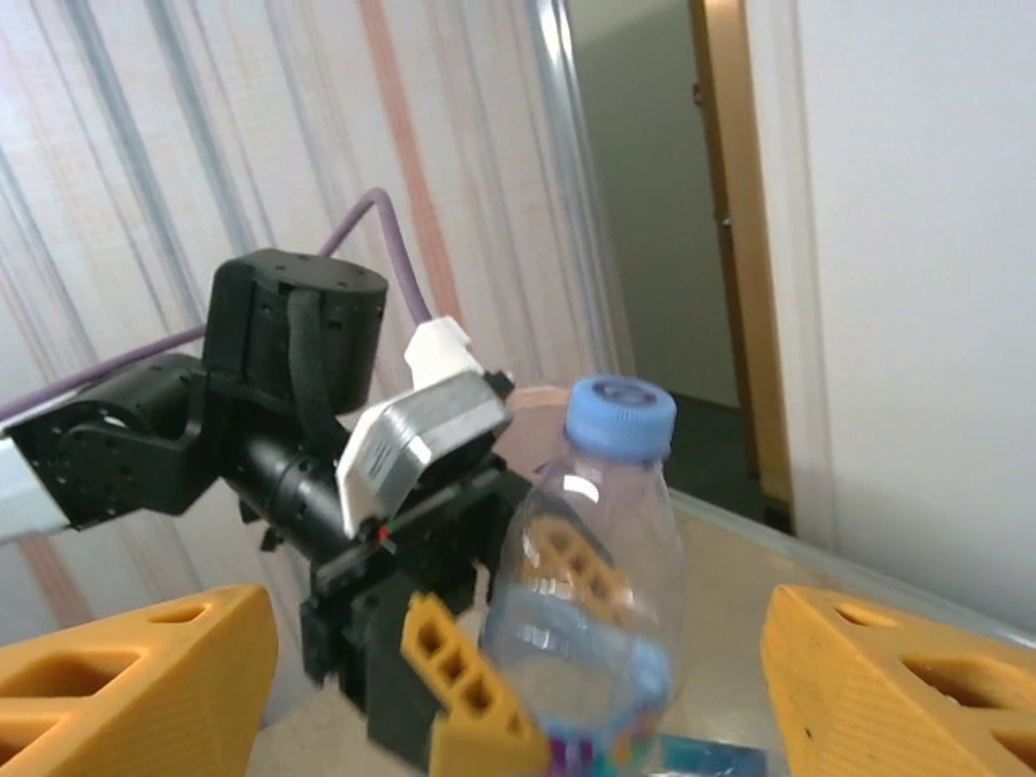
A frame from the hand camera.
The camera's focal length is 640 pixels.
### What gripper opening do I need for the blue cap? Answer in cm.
3.1 cm

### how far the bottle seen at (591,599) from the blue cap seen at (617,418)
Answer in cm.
5.9 cm

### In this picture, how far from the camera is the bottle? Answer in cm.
19.7 cm

